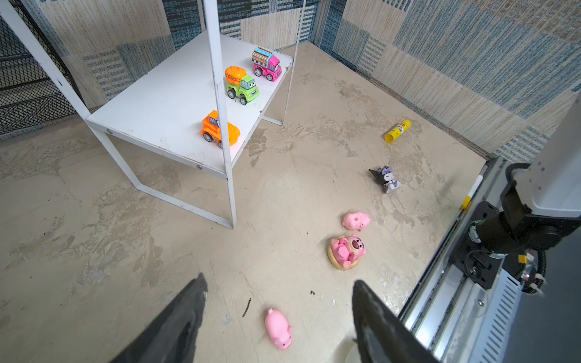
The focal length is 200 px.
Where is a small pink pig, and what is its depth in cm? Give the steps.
Position in the image: (279, 329)
Opposite edges: (269, 335), (287, 322)
Size in the image = sqrt((287 - 269)^2 + (335 - 322)^2) = 22 px
True size ≈ 3.0 cm
Depth = focal length * true size / size in the image = 200 * 3.0 / 22 = 27.3 cm
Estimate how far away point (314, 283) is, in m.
0.34
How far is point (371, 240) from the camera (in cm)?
39.7
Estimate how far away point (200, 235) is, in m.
0.36
